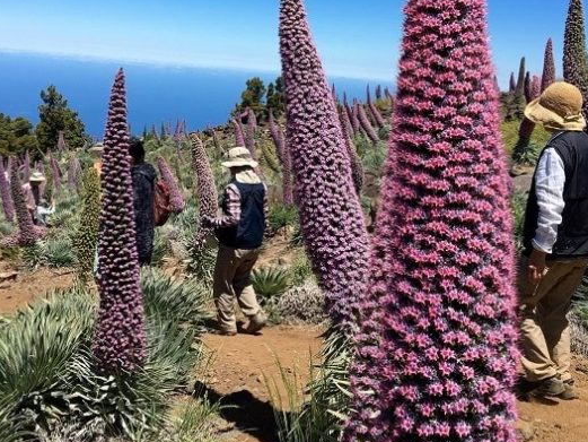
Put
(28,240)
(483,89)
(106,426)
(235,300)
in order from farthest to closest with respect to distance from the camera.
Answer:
(28,240), (235,300), (106,426), (483,89)

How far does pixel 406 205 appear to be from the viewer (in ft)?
6.74

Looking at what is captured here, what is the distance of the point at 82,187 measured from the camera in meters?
17.8

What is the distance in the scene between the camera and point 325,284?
4.02 metres

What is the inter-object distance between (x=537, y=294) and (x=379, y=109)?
23618 millimetres

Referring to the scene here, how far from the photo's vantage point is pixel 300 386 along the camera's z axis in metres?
5.45

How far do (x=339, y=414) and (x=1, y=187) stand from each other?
56.3ft

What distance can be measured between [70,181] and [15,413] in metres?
16.9

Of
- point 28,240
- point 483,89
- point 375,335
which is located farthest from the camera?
point 28,240

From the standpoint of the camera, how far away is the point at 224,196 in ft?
23.0

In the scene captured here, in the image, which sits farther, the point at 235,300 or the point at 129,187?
the point at 235,300

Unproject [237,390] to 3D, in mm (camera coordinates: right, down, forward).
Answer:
(-520, 1545, 5692)

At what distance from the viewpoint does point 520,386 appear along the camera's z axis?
519 cm

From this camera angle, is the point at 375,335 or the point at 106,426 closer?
the point at 375,335

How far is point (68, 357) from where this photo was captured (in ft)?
15.5

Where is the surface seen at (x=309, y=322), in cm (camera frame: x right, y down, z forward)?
(20, 129, 791)

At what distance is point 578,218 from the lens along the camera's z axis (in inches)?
182

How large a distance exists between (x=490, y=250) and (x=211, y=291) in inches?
294

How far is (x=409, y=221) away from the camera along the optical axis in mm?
2031

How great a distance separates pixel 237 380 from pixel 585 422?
9.60 feet

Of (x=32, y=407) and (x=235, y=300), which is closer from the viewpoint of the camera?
(x=32, y=407)

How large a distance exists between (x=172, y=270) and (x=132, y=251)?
6.61 meters

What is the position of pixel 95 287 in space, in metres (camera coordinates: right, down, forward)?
(-3.04, 1.02, 9.33)
